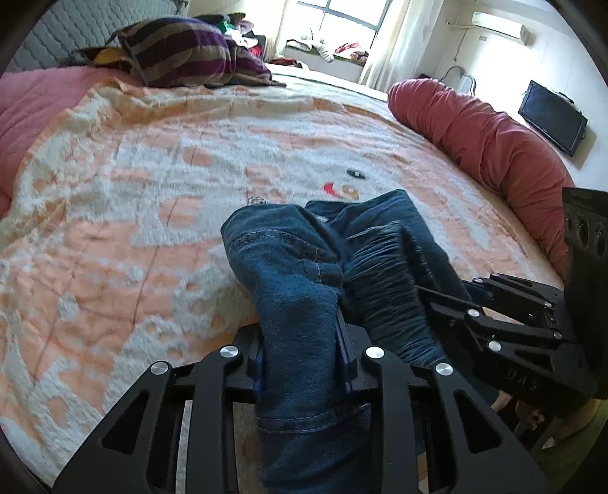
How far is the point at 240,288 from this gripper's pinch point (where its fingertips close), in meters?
0.06

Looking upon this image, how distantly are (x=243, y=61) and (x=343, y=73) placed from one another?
2377 millimetres

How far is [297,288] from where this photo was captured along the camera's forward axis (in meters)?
0.10

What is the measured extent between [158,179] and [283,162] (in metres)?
0.18

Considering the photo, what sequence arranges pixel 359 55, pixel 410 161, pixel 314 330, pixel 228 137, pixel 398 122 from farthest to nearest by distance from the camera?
1. pixel 359 55
2. pixel 398 122
3. pixel 410 161
4. pixel 228 137
5. pixel 314 330

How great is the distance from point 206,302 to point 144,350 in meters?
0.06

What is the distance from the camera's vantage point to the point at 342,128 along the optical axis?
51.1cm

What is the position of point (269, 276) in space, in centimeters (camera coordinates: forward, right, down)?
(10.4, -1.4, 1.1)

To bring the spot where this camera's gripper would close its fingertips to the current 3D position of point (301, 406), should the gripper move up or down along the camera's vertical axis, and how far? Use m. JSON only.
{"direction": "down", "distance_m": 0.025}

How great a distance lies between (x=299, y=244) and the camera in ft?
0.40

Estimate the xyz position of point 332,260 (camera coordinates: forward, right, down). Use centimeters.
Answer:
(12.5, 1.7, 0.5)

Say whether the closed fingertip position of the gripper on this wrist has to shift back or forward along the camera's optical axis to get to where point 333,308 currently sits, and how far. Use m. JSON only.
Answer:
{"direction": "back", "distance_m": 0.031}

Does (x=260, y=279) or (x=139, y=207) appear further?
(x=139, y=207)

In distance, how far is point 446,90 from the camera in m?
0.60

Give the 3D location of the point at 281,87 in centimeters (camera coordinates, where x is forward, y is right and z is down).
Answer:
(71.8, -7.8, -61.0)

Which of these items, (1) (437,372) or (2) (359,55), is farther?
(2) (359,55)

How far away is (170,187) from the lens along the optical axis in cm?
23.6

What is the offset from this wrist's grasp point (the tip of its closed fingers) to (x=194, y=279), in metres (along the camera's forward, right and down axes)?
(0.037, -0.083, -0.012)

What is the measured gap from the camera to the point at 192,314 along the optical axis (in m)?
0.15

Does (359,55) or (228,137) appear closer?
(228,137)

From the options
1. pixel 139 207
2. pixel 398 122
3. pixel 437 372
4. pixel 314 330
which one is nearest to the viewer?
pixel 437 372

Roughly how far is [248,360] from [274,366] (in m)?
0.01

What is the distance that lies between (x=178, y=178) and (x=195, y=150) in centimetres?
7.6

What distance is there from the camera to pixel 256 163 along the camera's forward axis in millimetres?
310

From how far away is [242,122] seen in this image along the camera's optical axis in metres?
0.40

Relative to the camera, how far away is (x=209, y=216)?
0.725 feet

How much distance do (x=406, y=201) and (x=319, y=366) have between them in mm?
169
